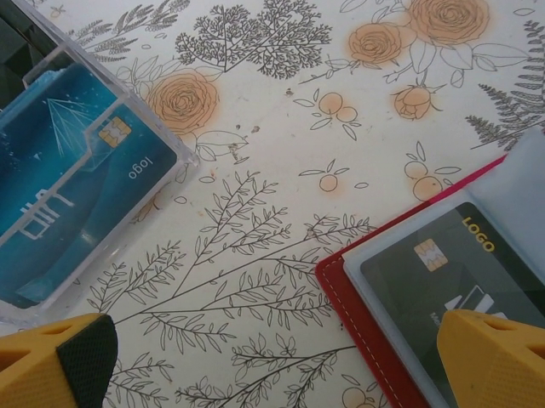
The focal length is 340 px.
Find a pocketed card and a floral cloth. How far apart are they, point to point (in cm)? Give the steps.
Pocketed card: at (451, 263), depth ~ 12.8 cm
Floral cloth: at (328, 114), depth ~ 16.4 cm
Gap in the image plane ~ 7.9 cm
Depth gap = 16.4 - 12.8 = 3.6 cm
Total distance = sqrt(gap in the image plane**2 + depth gap**2) = sqrt(7.9**2 + 3.6**2) = 8.7 cm
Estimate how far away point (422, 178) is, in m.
0.149
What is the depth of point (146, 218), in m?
0.159
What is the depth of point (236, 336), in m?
0.138
